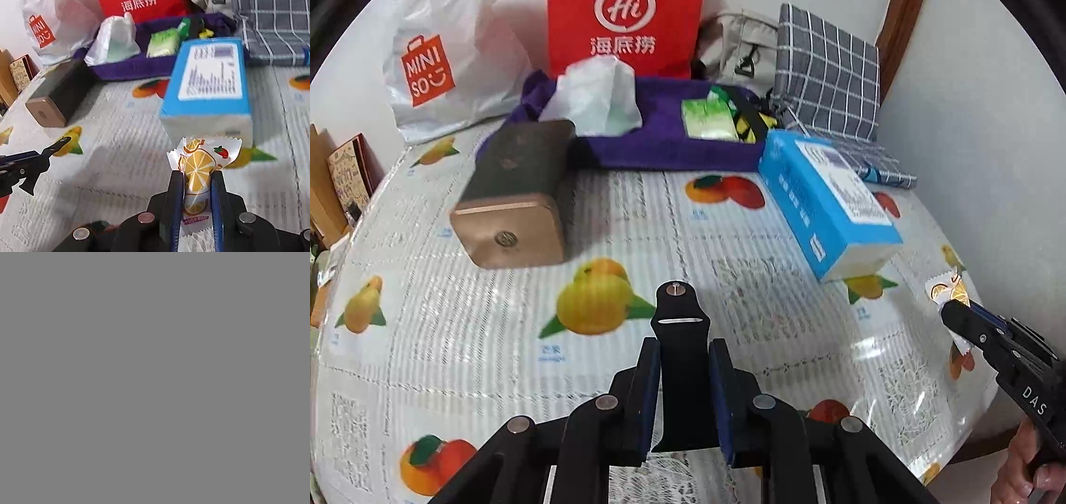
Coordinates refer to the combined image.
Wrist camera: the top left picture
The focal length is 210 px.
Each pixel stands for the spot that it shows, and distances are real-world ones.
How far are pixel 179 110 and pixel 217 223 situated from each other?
137mm

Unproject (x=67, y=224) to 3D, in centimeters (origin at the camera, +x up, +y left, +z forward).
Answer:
(-11.3, 10.9, 21.5)

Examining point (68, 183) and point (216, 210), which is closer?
point (216, 210)

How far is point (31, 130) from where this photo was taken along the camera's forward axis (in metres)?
0.382

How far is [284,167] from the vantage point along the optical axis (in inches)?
7.06

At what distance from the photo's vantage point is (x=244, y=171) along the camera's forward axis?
0.194 meters

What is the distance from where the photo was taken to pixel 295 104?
227mm

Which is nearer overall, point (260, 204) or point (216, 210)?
point (216, 210)

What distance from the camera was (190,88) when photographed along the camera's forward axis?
0.216 metres

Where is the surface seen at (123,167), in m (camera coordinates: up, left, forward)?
(-0.049, 0.039, 0.248)

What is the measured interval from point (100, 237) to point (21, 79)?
109.1 centimetres

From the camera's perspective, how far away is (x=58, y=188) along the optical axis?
0.256 metres

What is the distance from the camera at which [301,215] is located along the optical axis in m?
0.142

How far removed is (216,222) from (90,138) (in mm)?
258

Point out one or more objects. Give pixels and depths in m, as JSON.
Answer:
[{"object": "blue tissue box", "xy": [209, 82], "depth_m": 0.214}, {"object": "snack packet", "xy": [199, 164], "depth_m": 0.117}]

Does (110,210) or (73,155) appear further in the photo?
(73,155)

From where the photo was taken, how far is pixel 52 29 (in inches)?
19.17

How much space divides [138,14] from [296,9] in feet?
1.250
